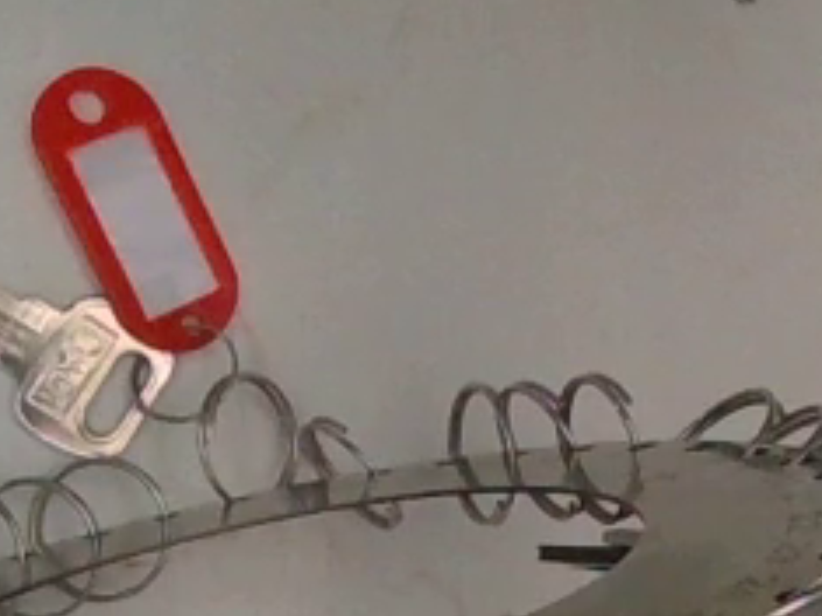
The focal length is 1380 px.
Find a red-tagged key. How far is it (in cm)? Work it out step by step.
Location: (110, 152)
Edges: (70, 76), (205, 345)
Span in the image = √((205 − 70)² + (345 − 76)²) = 301 px
Actual span ≈ 4.8 cm
Depth = focal length × actual span ÷ span in the image = 1380 × 4.8 ÷ 301 = 22.0 cm
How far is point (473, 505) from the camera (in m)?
0.249
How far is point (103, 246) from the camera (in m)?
0.223
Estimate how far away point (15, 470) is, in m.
0.218
